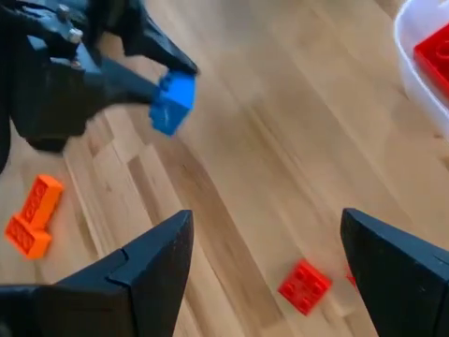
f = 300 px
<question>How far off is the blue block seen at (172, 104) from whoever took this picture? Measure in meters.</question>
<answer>0.231 meters</answer>
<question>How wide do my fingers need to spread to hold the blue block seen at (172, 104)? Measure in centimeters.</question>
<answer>2.8 centimeters</answer>
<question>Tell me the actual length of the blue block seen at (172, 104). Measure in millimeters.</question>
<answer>50 millimeters</answer>
